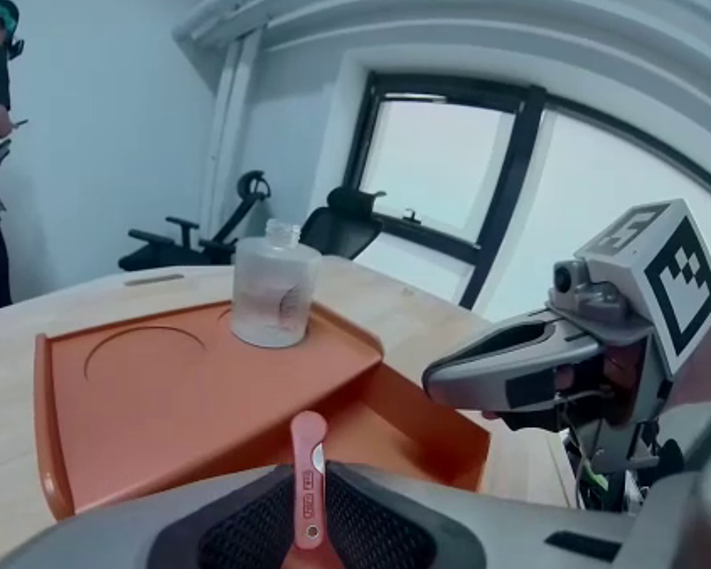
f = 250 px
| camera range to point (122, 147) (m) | 1.21 |
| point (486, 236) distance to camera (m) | 1.25 |
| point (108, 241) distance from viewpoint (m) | 1.30 |
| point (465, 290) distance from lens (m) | 1.31 |
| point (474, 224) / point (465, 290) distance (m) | 0.35 |
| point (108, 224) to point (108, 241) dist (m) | 0.12 |
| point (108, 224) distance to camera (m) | 1.28 |
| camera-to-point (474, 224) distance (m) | 1.35 |
